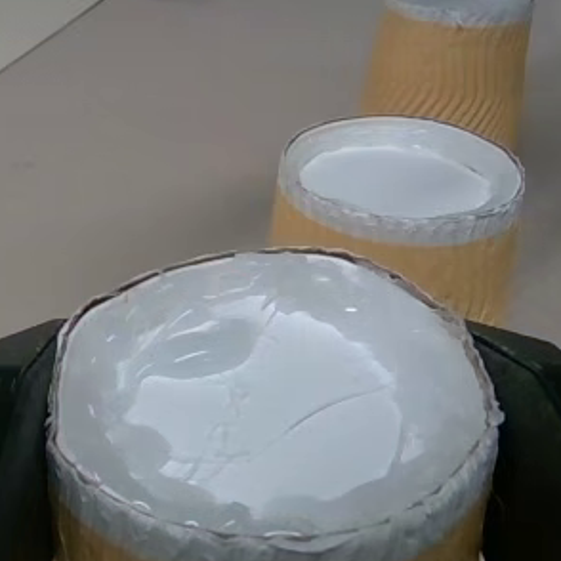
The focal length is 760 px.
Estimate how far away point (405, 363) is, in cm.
8.5
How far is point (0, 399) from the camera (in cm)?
7.7
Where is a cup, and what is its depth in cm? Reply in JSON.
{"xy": [275, 418], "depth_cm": 8.1}
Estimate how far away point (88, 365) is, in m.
0.087
